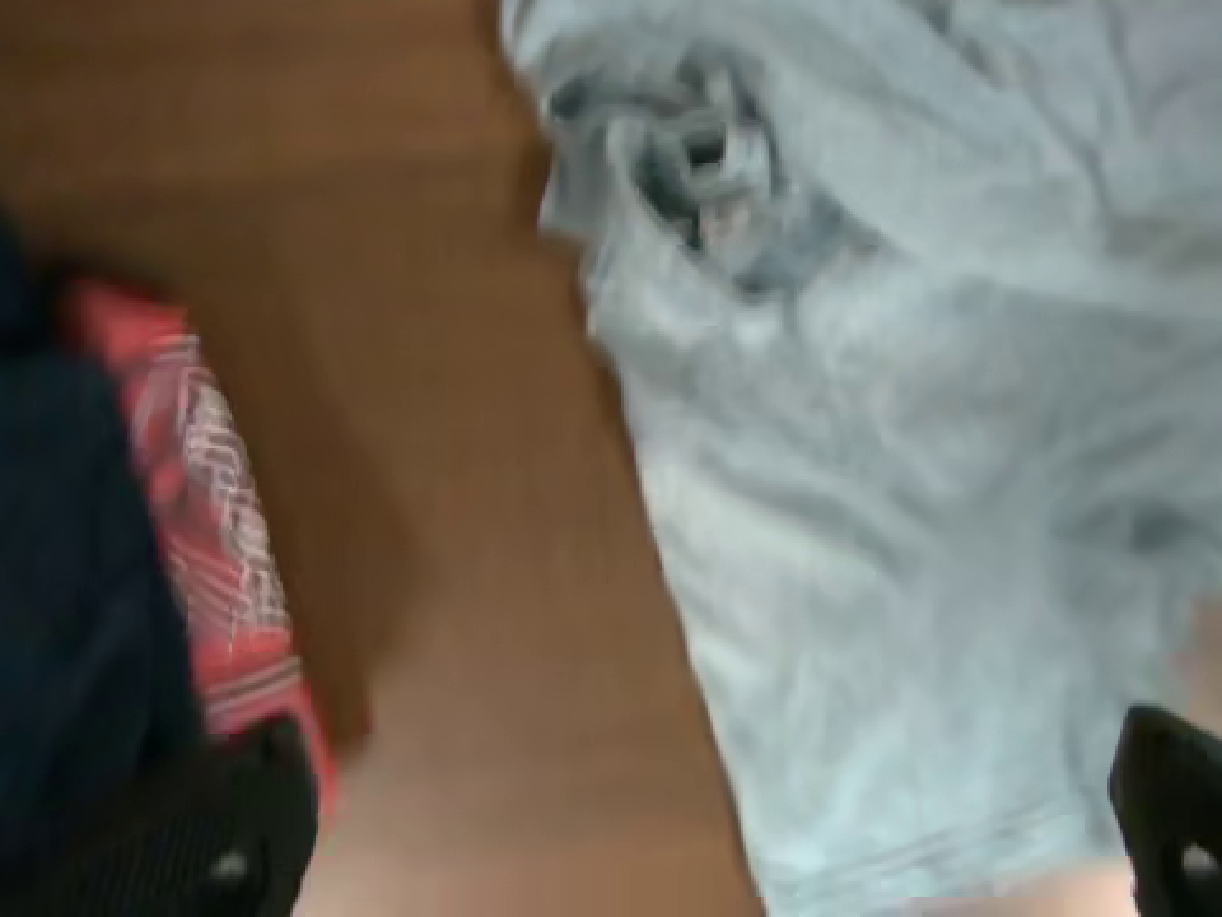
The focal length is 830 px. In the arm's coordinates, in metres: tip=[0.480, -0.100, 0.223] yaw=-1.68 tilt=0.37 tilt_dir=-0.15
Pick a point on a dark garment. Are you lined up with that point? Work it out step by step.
Dark garment: pixel (47, 666)
Going straight down, the gripper lands at: (708, 498)
Error right in the picture ≈ -0.204 m
Error up in the picture ≈ -0.047 m
Picture right, in the arm's axes = (cos(yaw), sin(yaw)) = (cos(-1.68), sin(-1.68)) = (-0.109, -0.994)
Picture up, in the arm's axes = (-sin(yaw), cos(yaw)) = (0.994, -0.109)
Move = error right × picture right + error up × picture up = -0.204 × (-0.109, -0.994) + (-0.047) × (0.994, -0.109) = (-0.024, 0.208) m
New position = tip + move = (0.480, -0.100) + (-0.024, 0.208) = (0.456, 0.108) m
Length of the move = √((-0.024)² + 0.208²) = 0.209 m
Lined up (within 0.02 m)? 0.209 ≥ 0.02, so no
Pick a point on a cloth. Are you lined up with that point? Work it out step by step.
Cloth: pixel (133, 329)
Going straight down, the gripper lands at: (708, 498)
Error right in the picture ≈ -0.200 m
Error up in the picture ≈ 0.060 m
Picture right, in the arm's axes = (cos(yaw), sin(yaw)) = (cos(-1.68), sin(-1.68)) = (-0.109, -0.994)
Picture up, in the arm's axes = (-sin(yaw), cos(yaw)) = (0.994, -0.109)
Move = error right × picture right + error up × picture up = -0.200 × (-0.109, -0.994) + 0.060 × (0.994, -0.109) = (0.081, 0.192) m
New position = tip + move = (0.480, -0.100) + (0.081, 0.192) = (0.561, 0.092) m
Length of the move = √(0.081² + 0.192²) = 0.208 m
Lined up (within 0.02 m)? 0.208 ≥ 0.02, so no
